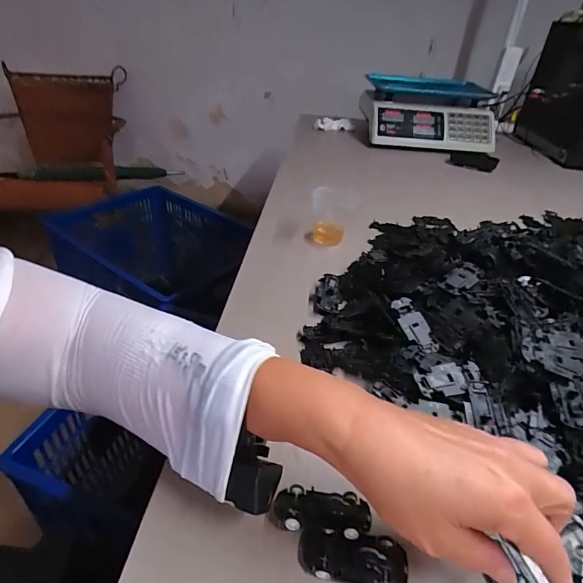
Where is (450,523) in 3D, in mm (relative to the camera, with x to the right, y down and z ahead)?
(82, 119, 209)

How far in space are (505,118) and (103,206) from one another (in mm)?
1446

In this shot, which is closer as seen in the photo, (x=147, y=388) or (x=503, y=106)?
(x=147, y=388)

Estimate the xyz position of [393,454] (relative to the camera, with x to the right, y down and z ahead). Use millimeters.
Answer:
(54, 86, 213)

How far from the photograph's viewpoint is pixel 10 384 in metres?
0.279

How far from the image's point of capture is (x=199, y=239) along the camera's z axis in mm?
1594

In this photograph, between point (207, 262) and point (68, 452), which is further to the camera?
point (207, 262)

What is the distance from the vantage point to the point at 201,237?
1594 millimetres

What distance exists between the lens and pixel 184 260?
5.400 ft

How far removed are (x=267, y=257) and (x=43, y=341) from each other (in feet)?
3.789

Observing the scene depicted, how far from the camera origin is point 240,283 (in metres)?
1.521

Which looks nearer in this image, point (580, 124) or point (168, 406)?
point (168, 406)

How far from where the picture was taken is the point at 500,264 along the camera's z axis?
18.52 inches

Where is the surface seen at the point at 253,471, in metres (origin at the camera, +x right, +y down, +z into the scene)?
(-0.023, 0.111, 0.250)

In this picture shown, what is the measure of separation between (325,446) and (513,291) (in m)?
0.326

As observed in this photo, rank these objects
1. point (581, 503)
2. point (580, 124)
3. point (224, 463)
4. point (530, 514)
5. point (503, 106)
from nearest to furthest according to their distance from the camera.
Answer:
point (530, 514)
point (224, 463)
point (581, 503)
point (580, 124)
point (503, 106)

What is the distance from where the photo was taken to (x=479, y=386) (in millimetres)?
361

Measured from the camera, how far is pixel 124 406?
279 millimetres

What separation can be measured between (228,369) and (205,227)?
138.7 centimetres

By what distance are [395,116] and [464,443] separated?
1.009 m

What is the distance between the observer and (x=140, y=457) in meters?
0.984

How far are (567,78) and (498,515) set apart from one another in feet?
3.994

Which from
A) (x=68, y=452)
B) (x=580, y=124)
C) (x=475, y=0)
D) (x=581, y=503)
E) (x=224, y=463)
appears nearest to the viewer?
(x=224, y=463)
